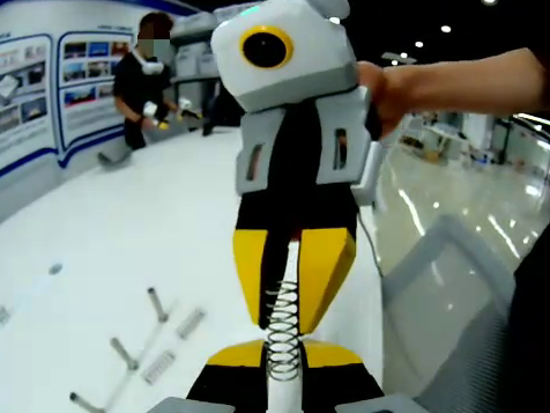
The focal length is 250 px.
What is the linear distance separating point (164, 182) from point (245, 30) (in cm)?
73.9

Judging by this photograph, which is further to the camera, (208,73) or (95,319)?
(208,73)

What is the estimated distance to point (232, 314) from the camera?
0.309 meters

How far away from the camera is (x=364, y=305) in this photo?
0.325m

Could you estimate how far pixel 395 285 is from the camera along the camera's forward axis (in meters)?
0.345

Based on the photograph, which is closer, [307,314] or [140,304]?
[307,314]

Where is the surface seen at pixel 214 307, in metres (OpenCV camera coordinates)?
(-0.086, 0.140, 0.317)

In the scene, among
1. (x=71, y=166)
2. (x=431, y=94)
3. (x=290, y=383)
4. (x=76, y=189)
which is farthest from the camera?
(x=71, y=166)

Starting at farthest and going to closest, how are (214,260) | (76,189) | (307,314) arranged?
(76,189) > (214,260) > (307,314)

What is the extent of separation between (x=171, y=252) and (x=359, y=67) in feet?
1.370

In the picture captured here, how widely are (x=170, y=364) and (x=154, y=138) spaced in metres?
1.456

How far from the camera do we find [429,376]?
197mm

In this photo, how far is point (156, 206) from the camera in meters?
0.587

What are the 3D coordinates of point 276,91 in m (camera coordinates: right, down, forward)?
(0.001, -0.066, 0.131)

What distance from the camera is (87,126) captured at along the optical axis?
1726 mm

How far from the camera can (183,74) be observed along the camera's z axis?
2.374 m

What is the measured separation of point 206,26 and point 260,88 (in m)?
2.645

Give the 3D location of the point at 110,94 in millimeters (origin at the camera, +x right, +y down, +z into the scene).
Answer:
(-1655, -1173, 1886)

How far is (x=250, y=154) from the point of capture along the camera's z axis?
14.3 centimetres

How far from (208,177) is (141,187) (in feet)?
0.740

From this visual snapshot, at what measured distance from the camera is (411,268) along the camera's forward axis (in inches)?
12.95

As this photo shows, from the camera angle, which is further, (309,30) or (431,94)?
(431,94)

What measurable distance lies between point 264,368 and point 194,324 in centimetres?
25.5
